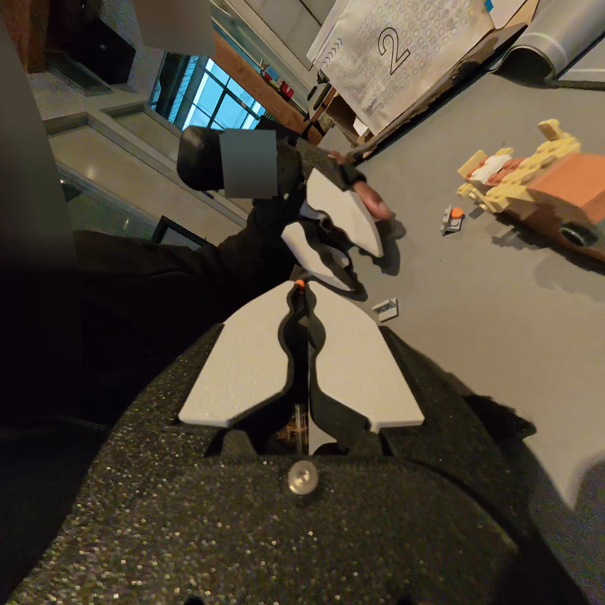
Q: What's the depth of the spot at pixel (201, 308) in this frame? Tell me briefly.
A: 32.7 cm.
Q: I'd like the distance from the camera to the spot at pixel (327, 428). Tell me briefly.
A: About 7.4 cm from the camera.
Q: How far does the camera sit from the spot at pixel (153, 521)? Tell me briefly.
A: The camera is 4.4 cm from the spot at pixel (153, 521).
